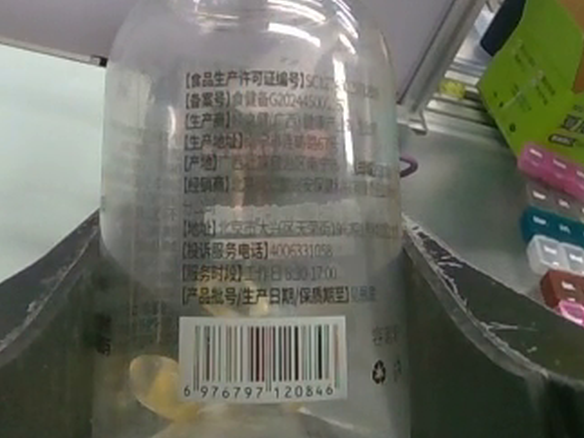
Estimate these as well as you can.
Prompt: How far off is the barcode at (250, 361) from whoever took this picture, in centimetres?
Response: 9.7 centimetres

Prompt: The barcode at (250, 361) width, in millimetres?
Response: 11 millimetres

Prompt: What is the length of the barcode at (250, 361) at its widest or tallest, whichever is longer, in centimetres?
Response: 2.3 centimetres

